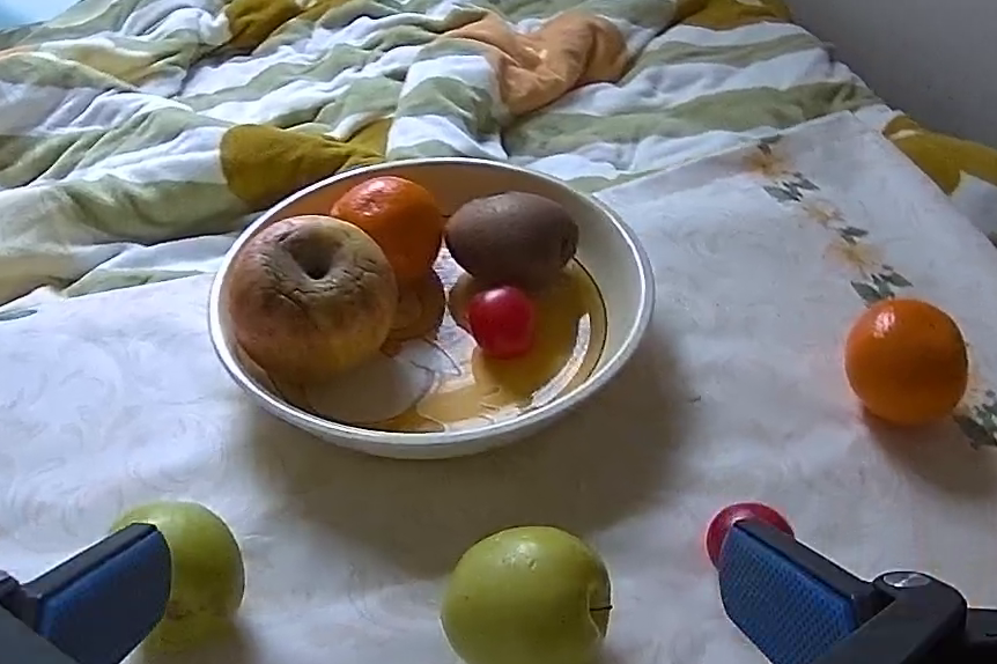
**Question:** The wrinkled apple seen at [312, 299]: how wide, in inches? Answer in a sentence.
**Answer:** A gripper closing on the wrinkled apple seen at [312, 299] needs an opening of about 2.8 inches.

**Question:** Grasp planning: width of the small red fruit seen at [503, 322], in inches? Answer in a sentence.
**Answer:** The true width of the small red fruit seen at [503, 322] is 1.2 inches.

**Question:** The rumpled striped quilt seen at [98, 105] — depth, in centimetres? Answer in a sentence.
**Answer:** The camera sees the rumpled striped quilt seen at [98, 105] at a depth of 90.3 centimetres.

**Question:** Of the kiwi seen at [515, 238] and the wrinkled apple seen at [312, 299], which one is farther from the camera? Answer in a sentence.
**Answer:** Of the wrinkled apple seen at [312, 299] and the kiwi seen at [515, 238], the more remote from the camera is the kiwi.

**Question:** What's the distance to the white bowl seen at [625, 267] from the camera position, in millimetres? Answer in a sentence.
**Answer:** The white bowl seen at [625, 267] lies at roughly 386 millimetres from the camera.

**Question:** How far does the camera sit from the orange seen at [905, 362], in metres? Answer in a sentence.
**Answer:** The orange seen at [905, 362] lies at roughly 0.316 metres from the camera.

